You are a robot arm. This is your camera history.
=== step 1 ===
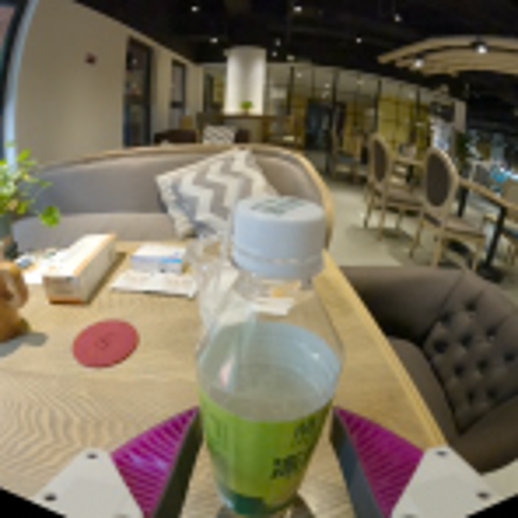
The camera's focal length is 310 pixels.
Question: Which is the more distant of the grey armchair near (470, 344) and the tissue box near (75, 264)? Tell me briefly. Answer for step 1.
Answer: Farther: the grey armchair

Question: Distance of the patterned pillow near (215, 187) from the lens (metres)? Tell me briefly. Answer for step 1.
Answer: Somewhere near 1.25 meters.

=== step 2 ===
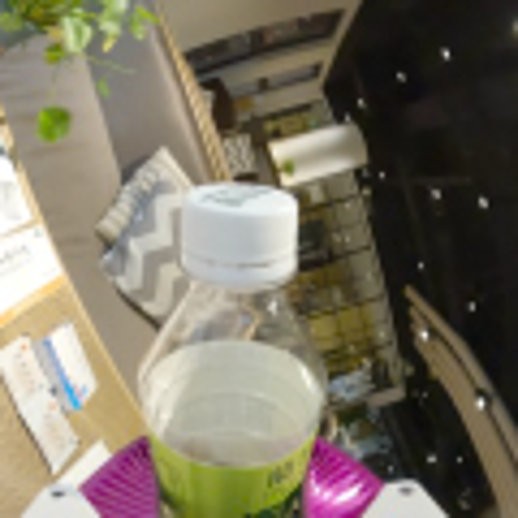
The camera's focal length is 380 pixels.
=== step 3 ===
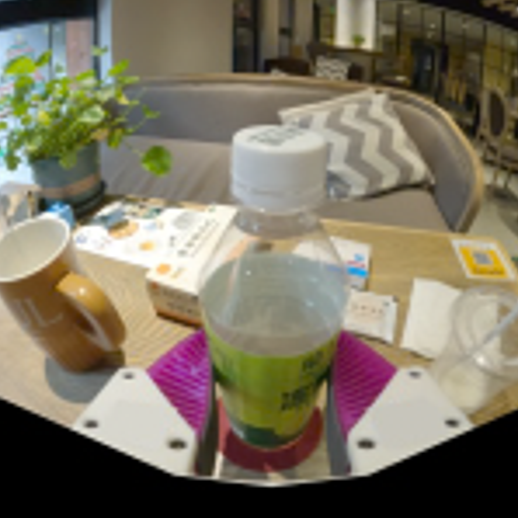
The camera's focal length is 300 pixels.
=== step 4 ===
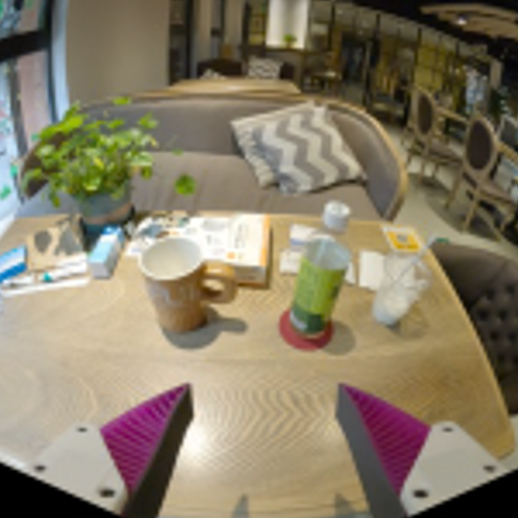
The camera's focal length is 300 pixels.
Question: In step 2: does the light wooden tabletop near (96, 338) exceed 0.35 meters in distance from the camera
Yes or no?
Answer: Yes.

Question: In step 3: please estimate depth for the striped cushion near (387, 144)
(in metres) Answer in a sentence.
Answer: It's roughly 0.95 meters from the lens.

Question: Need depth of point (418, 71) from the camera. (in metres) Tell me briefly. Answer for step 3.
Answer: Roughly 4.27 meters from the viewpoint.

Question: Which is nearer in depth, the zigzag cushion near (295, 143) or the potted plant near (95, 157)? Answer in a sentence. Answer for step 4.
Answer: The potted plant sits closer.

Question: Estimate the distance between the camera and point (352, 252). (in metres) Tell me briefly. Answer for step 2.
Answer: 6.06 meters, roughly.

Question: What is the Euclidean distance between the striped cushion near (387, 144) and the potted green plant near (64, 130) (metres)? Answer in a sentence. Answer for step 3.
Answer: That's roughly 0.98 meters.

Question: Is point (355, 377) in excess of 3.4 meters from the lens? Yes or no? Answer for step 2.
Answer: Yes.

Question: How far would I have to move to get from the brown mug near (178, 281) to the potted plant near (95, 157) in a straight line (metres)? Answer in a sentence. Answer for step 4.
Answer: I'd say 0.33 meters.

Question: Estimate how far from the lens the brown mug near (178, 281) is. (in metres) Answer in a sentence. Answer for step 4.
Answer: The camera is 0.37 meters from the brown mug near (178, 281).

